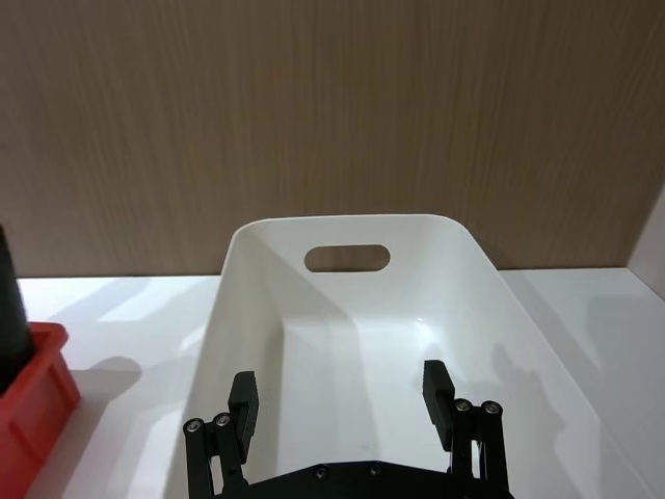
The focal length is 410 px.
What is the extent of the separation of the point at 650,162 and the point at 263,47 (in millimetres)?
413

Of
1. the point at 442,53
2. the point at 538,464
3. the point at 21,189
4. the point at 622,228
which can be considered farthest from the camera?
the point at 622,228

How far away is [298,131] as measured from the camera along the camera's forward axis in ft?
1.331

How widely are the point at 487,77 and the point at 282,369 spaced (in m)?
0.330

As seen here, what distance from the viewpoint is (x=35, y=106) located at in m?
0.387

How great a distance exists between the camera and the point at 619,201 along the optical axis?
0.453 meters

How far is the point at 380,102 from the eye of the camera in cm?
39.2

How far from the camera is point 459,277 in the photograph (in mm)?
345

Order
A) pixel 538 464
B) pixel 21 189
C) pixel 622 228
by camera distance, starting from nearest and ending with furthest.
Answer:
pixel 538 464 → pixel 21 189 → pixel 622 228

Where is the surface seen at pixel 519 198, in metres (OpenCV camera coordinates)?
(0.208, -0.057, 0.449)

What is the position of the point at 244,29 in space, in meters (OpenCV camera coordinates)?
(-0.075, -0.193, 0.356)

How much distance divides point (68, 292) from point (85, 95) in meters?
0.224

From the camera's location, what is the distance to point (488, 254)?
490 mm

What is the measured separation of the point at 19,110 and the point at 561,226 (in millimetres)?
581

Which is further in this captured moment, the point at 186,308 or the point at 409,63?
the point at 186,308

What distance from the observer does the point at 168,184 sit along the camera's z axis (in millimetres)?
433

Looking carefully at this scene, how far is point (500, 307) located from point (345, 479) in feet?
0.663

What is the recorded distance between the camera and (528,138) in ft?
1.356

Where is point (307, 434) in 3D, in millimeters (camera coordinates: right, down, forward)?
(-18, 142, 315)

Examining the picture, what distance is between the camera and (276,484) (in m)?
0.108

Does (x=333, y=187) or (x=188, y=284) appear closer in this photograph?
(x=333, y=187)

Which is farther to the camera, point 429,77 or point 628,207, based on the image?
point 628,207

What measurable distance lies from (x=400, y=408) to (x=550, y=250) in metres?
0.289
